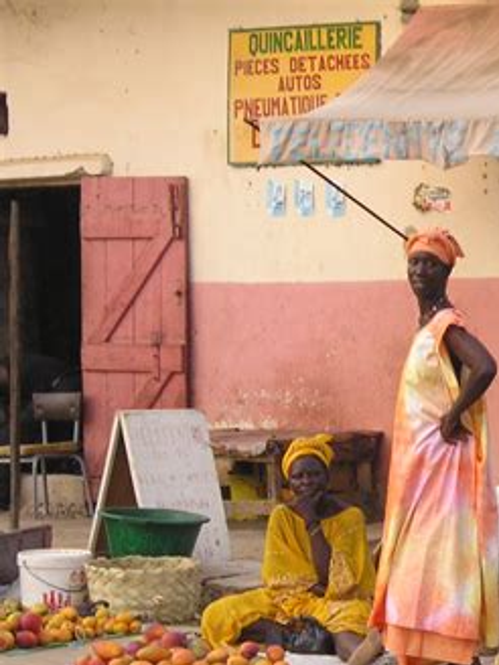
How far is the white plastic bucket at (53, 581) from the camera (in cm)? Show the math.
Opposite edges: (18, 578), (86, 578)
Physical size ≈ 30.4 cm
Size in pixels = 86 - 18 = 68 px
Focal length ≈ 2420 px
Distance from the camera = focal length * physical size / size in pixels = 2420 * 30.4 / 68 = 1081.9 cm
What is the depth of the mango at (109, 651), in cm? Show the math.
Opposite edges: (90, 651), (123, 651)
Physical size ≈ 12.7 cm
Size in pixels = 123 - 90 = 33 px
Distance from the camera = focal length * physical size / size in pixels = 2420 * 12.7 / 33 = 931.3 cm
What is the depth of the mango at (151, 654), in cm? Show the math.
Opposite edges: (139, 649), (168, 656)
Physical size ≈ 11.8 cm
Size in pixels = sqrt((168 - 139)^2 + (656 - 649)^2) = 30 px
Distance from the camera = focal length * physical size / size in pixels = 2420 * 11.8 / 30 = 951.9 cm
